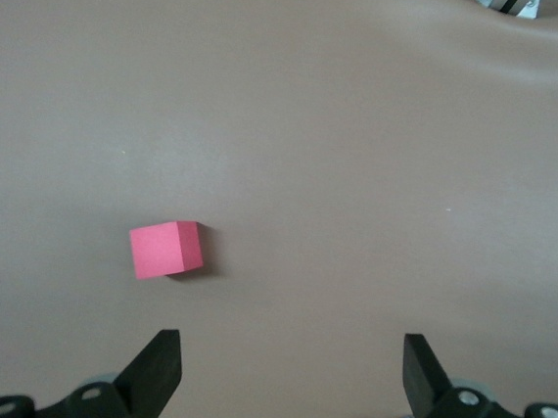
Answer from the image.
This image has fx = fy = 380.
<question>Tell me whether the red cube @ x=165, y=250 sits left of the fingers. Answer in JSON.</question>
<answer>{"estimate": true}</answer>
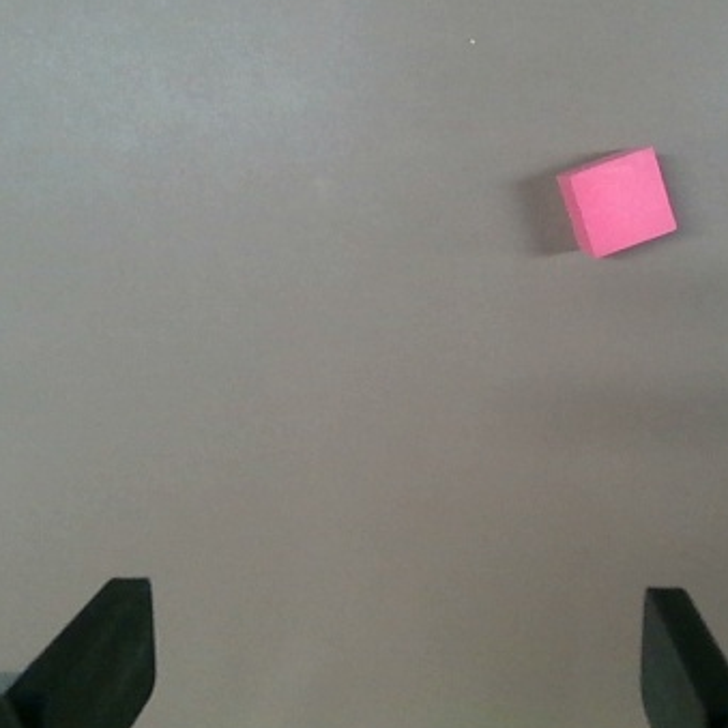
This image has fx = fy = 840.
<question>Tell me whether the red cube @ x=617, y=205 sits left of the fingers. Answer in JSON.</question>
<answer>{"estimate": false}</answer>
